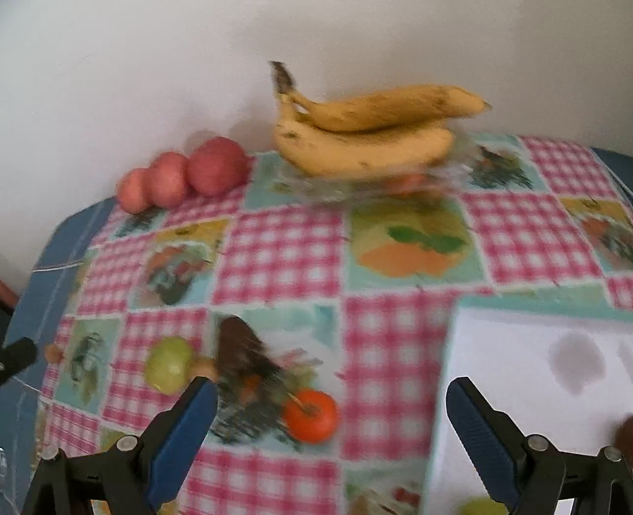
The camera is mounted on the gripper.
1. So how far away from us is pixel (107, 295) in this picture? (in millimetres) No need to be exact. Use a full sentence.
The scene depth at pixel (107, 295) is 325 mm.
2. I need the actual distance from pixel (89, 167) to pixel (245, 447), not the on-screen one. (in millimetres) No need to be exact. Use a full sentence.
A straight line from pixel (89, 167) to pixel (245, 447) would be 585 mm long.
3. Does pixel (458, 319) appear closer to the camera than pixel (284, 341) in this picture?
yes
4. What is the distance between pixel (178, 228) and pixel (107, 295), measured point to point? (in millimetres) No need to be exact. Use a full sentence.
The vector from pixel (178, 228) to pixel (107, 295) has a length of 131 mm.
